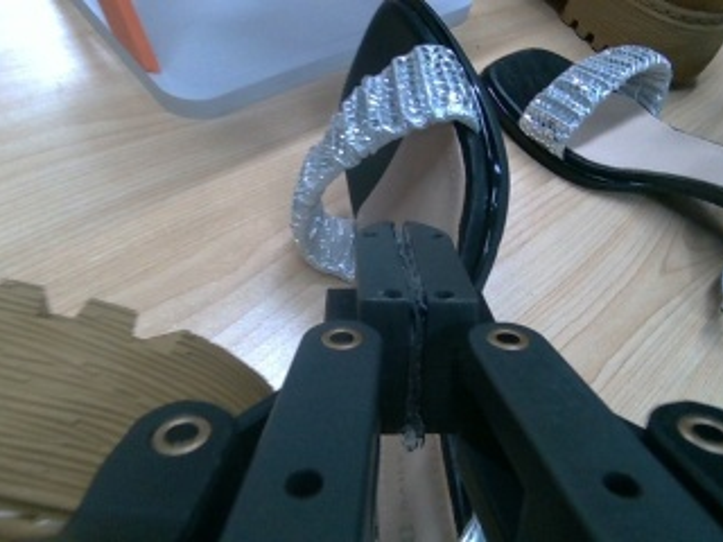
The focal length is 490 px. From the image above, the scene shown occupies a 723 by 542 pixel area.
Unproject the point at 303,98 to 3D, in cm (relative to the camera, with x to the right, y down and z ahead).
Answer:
(-3.3, -9.9, 28.0)

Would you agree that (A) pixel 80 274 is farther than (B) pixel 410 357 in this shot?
Yes

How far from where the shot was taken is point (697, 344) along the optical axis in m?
0.24

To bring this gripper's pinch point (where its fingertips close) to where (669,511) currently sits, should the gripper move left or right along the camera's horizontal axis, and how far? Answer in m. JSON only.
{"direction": "right", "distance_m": 0.023}

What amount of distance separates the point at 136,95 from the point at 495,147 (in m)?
0.20

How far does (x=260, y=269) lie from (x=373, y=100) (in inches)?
3.65

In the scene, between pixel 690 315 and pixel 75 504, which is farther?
pixel 690 315

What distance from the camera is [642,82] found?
299mm

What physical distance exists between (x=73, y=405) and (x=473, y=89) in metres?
0.14

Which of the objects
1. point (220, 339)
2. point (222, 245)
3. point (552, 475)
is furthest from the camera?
point (222, 245)

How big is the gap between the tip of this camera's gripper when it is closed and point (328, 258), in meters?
0.11

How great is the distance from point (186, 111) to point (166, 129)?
0.01m

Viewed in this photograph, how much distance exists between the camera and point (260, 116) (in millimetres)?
266

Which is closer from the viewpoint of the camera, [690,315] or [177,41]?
[690,315]

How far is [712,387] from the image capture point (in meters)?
0.23

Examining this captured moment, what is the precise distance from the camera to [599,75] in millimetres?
265

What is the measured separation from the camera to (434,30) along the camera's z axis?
170mm

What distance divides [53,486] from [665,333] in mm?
253

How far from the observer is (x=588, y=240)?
261 millimetres

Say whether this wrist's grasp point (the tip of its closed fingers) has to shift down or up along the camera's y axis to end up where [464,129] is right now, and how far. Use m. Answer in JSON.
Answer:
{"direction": "up", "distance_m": 0.040}

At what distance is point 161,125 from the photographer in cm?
25.0

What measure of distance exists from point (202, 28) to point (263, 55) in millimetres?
41

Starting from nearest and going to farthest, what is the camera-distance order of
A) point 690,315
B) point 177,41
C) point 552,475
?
point 552,475 → point 690,315 → point 177,41

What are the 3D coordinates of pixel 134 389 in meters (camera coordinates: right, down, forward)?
(-0.046, 0.024, 0.100)

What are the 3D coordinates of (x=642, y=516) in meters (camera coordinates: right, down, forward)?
(0.026, 0.022, 0.044)

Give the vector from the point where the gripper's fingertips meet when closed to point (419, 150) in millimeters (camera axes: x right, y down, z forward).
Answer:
(15, -39, 68)

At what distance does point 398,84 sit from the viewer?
0.509ft
